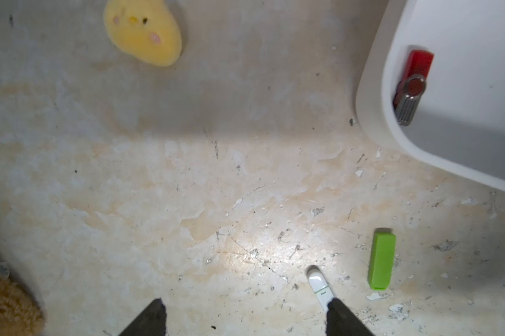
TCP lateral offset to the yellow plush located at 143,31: 8.6 cm left.
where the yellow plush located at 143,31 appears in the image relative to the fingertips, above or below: Above.
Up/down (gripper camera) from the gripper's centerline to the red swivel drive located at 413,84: Up.
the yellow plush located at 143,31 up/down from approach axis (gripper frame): 11.7 cm up.
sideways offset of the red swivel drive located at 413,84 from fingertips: 13.5 cm right.
